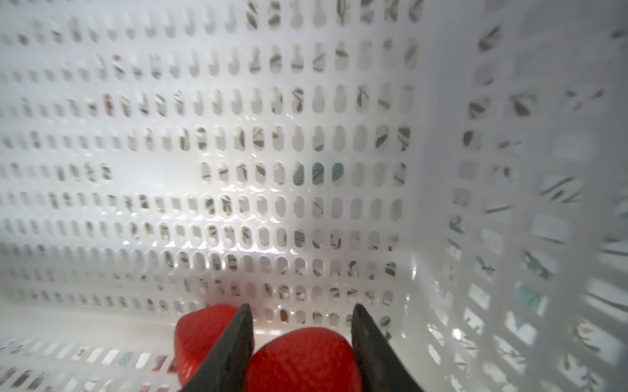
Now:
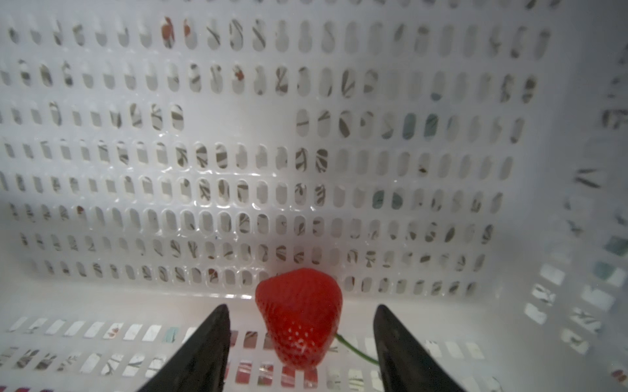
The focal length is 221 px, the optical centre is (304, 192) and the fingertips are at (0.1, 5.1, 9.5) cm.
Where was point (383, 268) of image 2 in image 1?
[296, 301]
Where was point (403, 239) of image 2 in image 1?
[311, 274]
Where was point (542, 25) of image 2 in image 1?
[403, 81]
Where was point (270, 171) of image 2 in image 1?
[185, 215]
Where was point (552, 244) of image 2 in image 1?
[440, 284]
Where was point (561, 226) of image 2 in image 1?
[444, 267]
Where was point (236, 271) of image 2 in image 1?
[168, 301]
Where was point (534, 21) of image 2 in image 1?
[395, 78]
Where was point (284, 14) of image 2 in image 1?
[196, 86]
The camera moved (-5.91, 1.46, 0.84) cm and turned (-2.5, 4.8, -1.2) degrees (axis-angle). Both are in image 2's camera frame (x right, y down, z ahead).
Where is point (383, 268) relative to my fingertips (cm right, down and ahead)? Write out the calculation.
In image 1: (296, 301)
Lens distortion: small
Without the rotation = (296, 301) rotated by (2.5, -4.8, 1.2) degrees = (276, 290)
Shift in x = 276 - 383 = -107 px
Pixels from centre = 276 - 304 = -28 px
Depth = (focal length * move right - pixels from centre * move ahead) / shift = (221 * (-5.91) - (-28) * 0.84) / (-107) = (-1306.11 - (-23.52)) / (-107) = -1282.59 / (-107) = 12.0 cm
Right of the camera: about 4.3 cm
Down from the camera: about 3.9 cm
Offset = (right, down, depth) - fingertips = (4.3, 3.9, 12.0) - (0.1, 5.1, 9.5) = (4.2, -1.2, 2.5) cm
Between the fingers? no
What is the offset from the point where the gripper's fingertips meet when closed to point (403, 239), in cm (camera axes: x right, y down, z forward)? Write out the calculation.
In image 1: (311, 274)
Lens distortion: small
Without the rotation = (311, 274) rotated by (2.5, -4.8, 1.2) degrees = (291, 263)
Shift in x = 291 - 403 = -112 px
Pixels from centre = 291 - 304 = -13 px
Depth = (focal length * move right - pixels from centre * move ahead) / shift = (221 * (-5.91) - (-13) * 0.84) / (-112) = (-1306.11 - (-10.92)) / (-112) = -1295.19 / (-112) = 11.6 cm
Right of the camera: about 5.2 cm
Down from the camera: about 2.3 cm
Offset = (right, down, depth) - fingertips = (5.2, 2.3, 11.6) - (0.1, 5.1, 9.5) = (5.1, -2.8, 2.1) cm
Between the fingers? no
